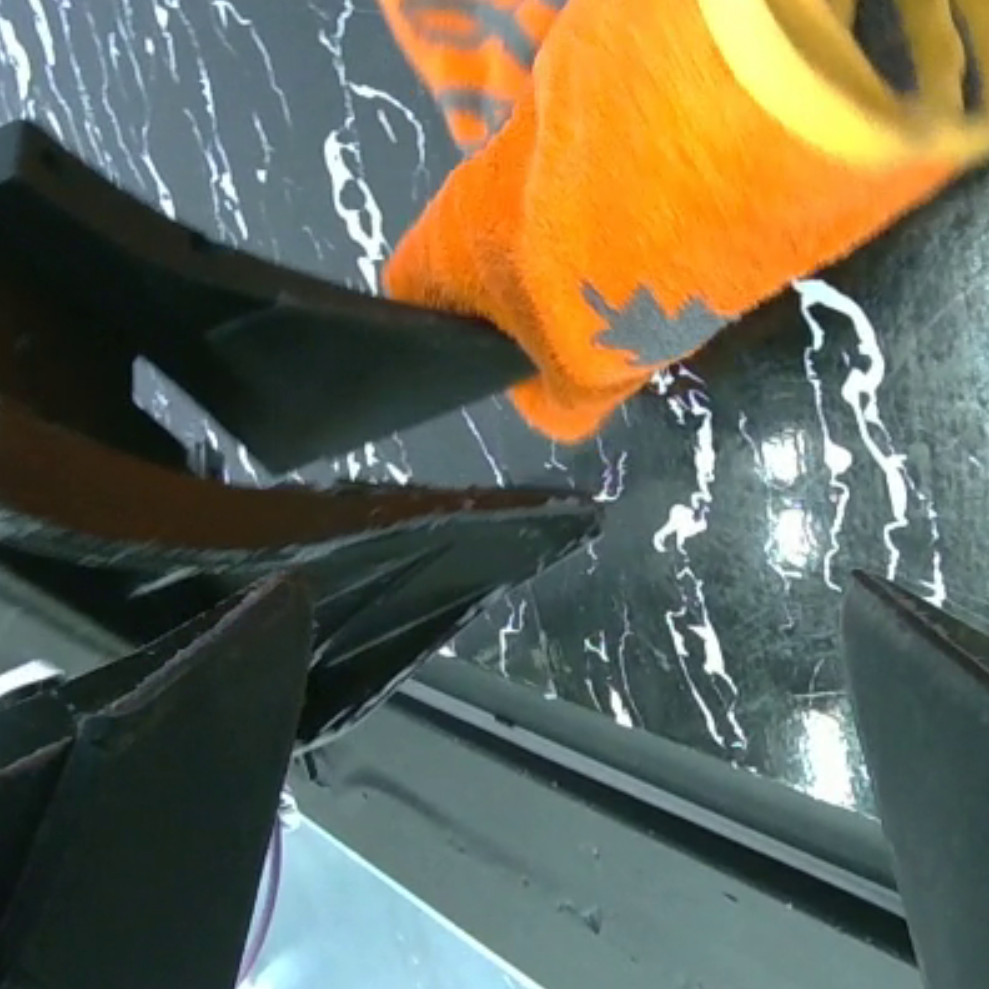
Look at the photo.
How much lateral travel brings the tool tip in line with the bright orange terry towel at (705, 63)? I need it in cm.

Estimate: 2.1cm right.

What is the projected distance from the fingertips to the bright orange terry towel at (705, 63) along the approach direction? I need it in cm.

Around 6.1cm to go.

